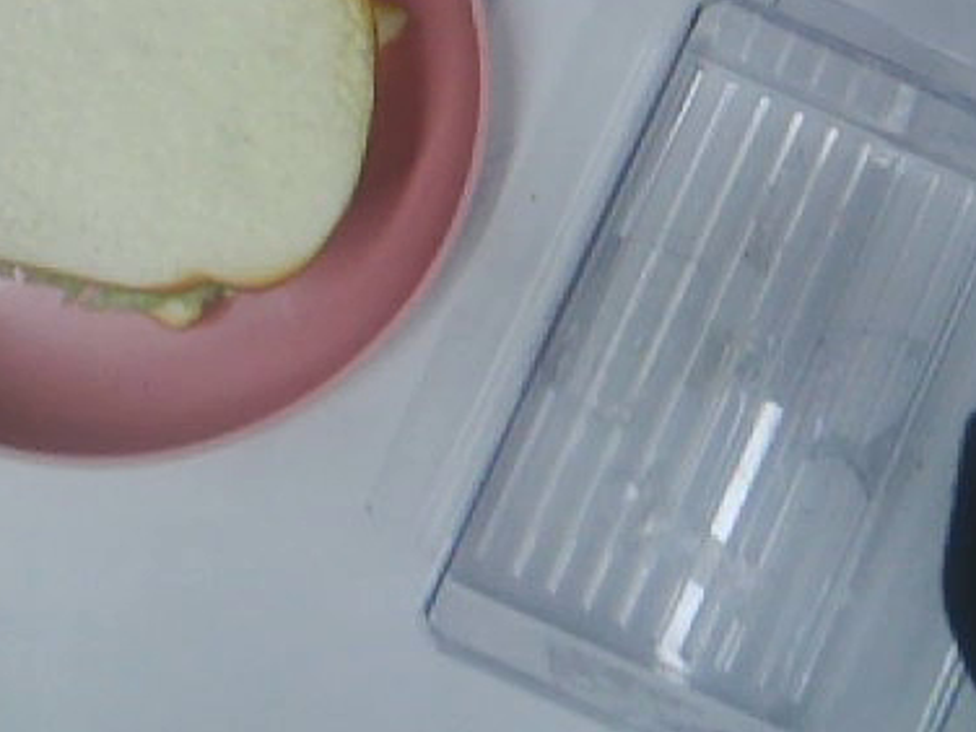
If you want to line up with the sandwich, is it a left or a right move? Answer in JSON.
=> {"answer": "left"}
